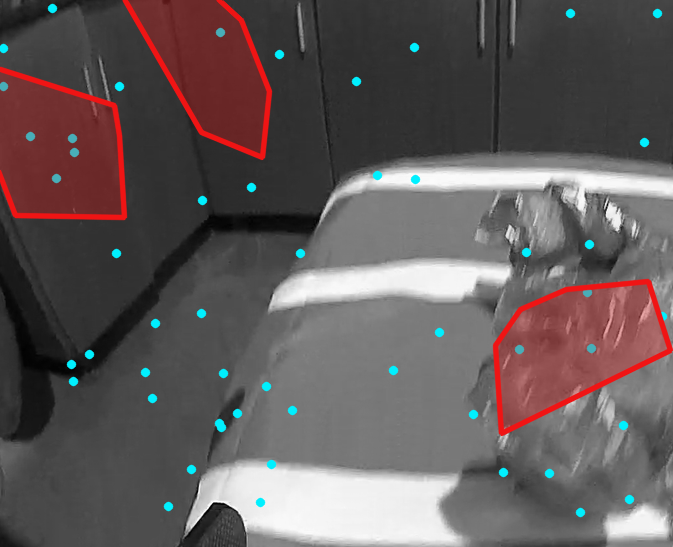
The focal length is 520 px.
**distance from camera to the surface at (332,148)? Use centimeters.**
118.0 cm

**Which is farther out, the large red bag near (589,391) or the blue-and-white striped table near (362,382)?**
the blue-and-white striped table

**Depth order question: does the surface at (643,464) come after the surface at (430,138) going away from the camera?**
no

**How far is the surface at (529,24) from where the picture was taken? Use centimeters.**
87.0 cm

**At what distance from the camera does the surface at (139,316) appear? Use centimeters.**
123.3 cm

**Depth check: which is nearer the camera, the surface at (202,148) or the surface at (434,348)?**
the surface at (434,348)

